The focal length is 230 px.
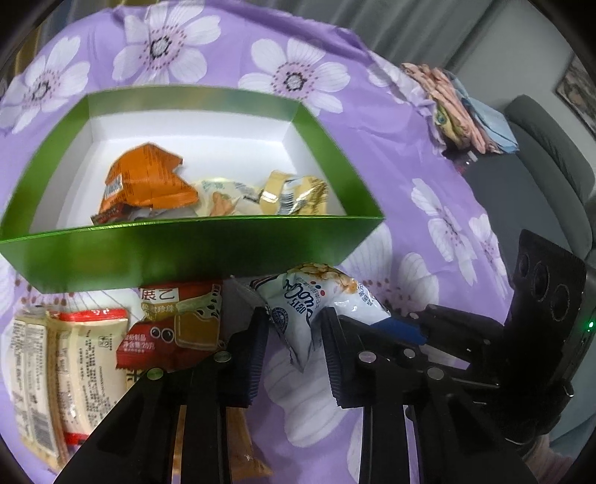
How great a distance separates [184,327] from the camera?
103 mm

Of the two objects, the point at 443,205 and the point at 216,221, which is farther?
the point at 443,205

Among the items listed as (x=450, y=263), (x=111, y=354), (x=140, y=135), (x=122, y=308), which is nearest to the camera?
(x=111, y=354)

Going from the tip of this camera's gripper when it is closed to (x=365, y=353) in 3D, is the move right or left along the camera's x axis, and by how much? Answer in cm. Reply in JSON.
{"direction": "right", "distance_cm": 2.7}

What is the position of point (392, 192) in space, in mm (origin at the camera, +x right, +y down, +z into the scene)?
(156, -100, 338)

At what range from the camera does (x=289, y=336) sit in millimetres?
108

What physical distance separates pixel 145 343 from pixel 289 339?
0.075 m

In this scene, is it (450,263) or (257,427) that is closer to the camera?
(257,427)

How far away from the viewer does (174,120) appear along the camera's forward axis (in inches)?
8.19

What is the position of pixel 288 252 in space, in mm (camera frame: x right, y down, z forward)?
(-5, -1, 157)

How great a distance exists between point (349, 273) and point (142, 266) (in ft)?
0.561

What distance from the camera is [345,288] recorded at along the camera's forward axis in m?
0.121

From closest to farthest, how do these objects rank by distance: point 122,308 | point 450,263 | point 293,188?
1. point 122,308
2. point 293,188
3. point 450,263

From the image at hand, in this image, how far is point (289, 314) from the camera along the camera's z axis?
0.112 m

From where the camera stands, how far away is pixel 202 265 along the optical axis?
13.5 cm

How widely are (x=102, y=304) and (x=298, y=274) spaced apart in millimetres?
138

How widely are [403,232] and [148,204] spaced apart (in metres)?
0.296

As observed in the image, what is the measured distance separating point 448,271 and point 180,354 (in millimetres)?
350

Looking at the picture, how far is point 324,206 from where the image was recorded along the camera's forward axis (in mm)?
182

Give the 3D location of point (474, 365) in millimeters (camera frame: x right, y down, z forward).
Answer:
(120, 75, 106)

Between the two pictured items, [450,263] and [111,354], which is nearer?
[111,354]

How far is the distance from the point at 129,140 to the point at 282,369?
29.2 centimetres

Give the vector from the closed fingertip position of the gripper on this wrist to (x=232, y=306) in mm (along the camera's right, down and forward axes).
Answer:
(-45, 3, 25)

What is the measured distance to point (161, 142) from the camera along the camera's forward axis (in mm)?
215

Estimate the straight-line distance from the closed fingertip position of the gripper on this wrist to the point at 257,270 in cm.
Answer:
5.1

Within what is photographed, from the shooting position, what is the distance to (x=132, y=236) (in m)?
0.089

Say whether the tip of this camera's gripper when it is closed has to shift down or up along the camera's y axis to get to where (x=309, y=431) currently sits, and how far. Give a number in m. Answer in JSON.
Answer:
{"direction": "down", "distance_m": 0.085}
